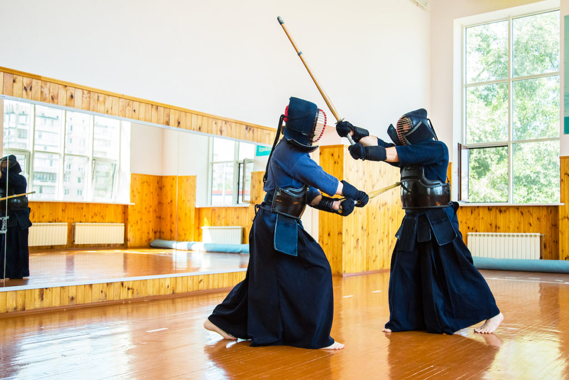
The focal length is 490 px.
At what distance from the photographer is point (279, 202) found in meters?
2.80

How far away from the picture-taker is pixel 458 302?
10.4 ft

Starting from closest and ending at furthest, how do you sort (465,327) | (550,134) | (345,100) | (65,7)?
(465,327)
(65,7)
(345,100)
(550,134)

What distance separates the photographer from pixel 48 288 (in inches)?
153

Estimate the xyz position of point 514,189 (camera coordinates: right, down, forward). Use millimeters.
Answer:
(4256, -10, 8984)

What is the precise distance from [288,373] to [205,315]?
1661 mm

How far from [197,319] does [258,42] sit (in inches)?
131

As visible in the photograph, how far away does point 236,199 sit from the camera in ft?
18.6

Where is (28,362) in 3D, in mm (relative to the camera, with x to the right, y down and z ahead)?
(-1299, 875, 2463)

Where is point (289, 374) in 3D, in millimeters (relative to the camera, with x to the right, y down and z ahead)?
(22, 859, 2266)

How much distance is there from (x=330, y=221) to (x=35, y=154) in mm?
4123

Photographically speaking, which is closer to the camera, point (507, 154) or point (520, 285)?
point (520, 285)

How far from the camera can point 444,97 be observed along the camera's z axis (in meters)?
9.43

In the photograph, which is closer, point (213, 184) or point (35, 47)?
point (35, 47)

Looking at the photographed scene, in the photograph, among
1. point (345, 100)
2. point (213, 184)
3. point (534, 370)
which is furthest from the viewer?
point (345, 100)

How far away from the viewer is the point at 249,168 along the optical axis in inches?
224

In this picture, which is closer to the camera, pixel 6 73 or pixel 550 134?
pixel 6 73

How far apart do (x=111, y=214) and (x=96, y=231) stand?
199mm

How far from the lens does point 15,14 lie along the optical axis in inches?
144

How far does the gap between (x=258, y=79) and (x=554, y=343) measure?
3968mm

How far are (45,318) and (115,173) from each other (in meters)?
1.47

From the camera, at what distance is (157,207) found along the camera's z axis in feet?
16.4

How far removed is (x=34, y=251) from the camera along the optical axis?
12.8ft
